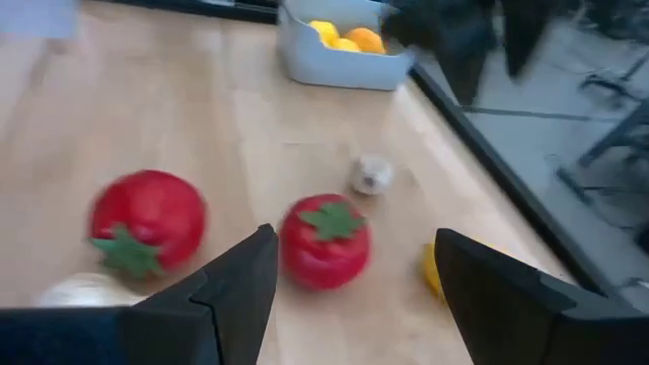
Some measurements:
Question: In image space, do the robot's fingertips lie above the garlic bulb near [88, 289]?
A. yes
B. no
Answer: A

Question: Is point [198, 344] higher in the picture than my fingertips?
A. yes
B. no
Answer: B

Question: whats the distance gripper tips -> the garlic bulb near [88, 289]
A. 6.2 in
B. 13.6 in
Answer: A

